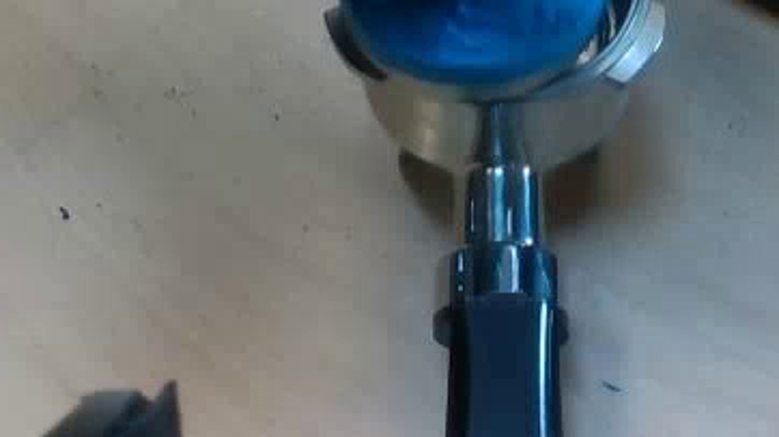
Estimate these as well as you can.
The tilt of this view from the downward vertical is 34°.
